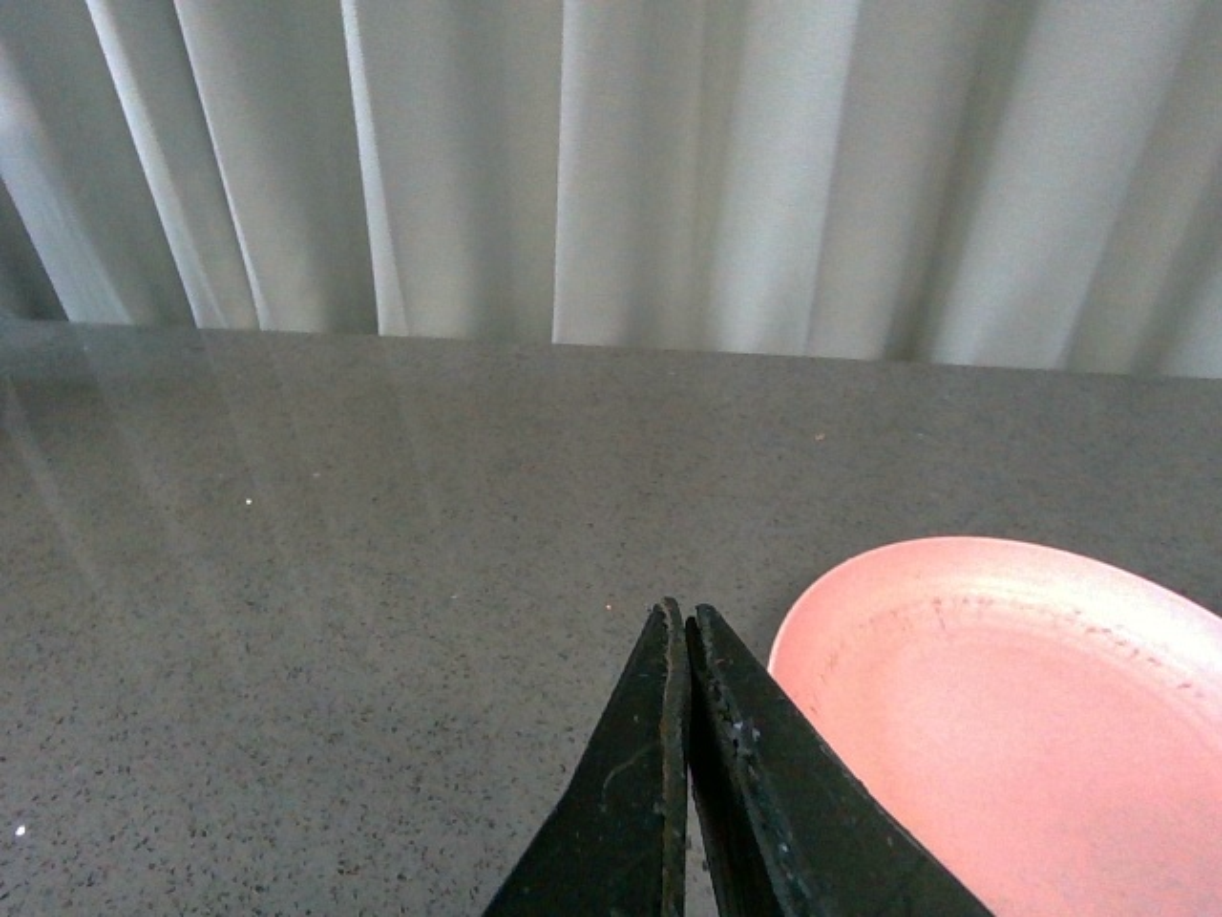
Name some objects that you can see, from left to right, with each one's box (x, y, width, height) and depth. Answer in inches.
- white curtain: [0, 0, 1222, 376], 21.2 in
- pink plate: [769, 537, 453, 380], 12.6 in

